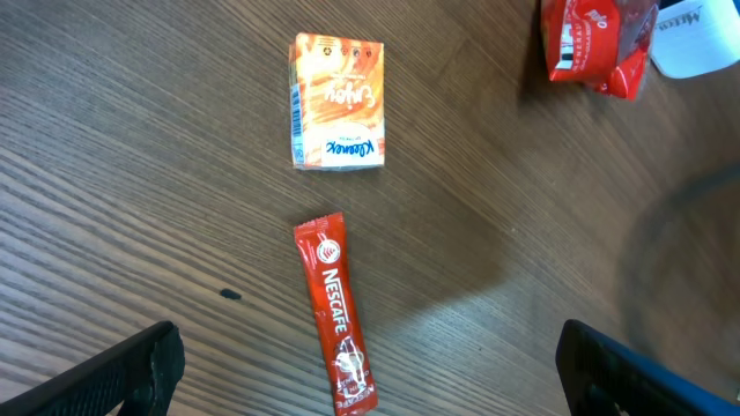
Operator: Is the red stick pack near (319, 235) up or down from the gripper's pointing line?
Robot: down
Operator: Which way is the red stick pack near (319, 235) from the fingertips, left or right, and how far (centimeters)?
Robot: 3.2 to the left
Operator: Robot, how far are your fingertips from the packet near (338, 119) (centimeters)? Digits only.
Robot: 14.7
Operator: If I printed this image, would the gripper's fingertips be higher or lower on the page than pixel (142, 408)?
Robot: higher
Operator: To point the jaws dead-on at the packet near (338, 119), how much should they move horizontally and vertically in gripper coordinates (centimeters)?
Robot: 1.8 to the left; 2.4 up
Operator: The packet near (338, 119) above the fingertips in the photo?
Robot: yes
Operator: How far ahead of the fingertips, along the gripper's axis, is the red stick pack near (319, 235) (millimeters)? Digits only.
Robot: 136
